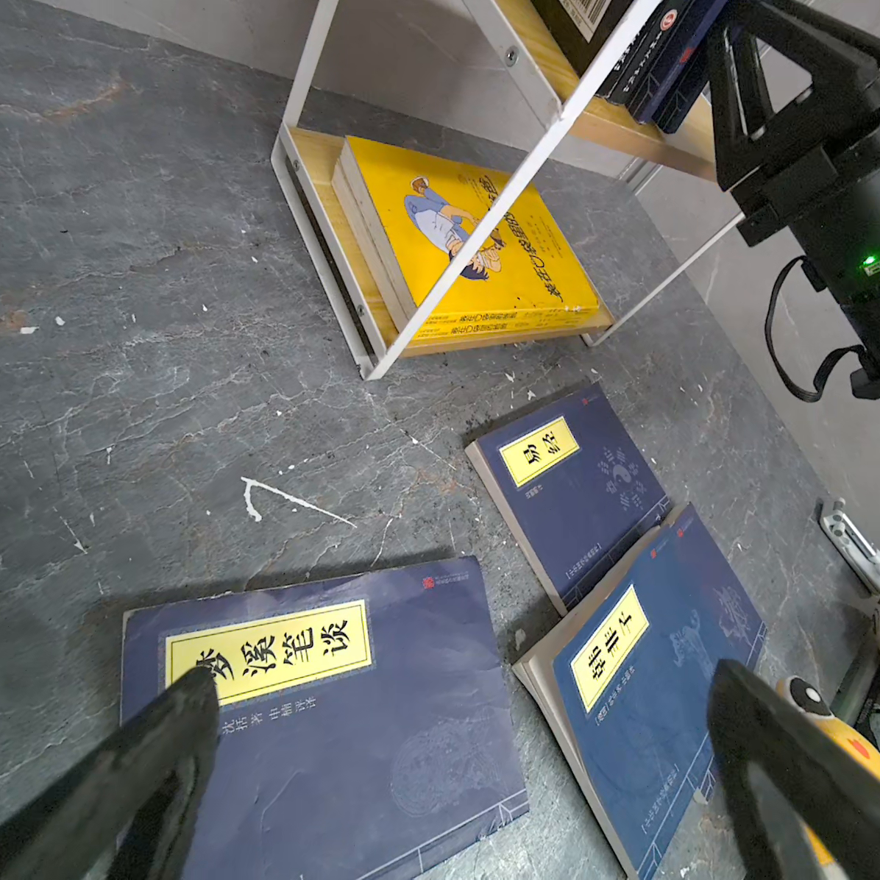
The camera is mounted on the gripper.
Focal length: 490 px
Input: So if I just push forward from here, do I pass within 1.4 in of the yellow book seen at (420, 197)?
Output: No.
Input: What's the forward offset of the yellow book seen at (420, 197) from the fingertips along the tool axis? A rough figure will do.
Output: 34 cm.
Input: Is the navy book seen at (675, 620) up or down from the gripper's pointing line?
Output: Down.
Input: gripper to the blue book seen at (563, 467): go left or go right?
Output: Right.
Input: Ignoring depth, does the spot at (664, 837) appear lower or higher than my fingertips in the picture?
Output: Lower.
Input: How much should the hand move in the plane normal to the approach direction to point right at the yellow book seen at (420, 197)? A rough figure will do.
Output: Left 3 cm, up 6 cm.
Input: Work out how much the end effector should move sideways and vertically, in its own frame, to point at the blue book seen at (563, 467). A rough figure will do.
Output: Right 8 cm, down 13 cm.
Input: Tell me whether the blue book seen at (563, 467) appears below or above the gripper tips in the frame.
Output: Above.
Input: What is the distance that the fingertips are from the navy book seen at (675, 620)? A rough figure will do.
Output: 35 cm.
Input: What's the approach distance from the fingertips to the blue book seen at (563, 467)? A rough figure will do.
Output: 29 cm.
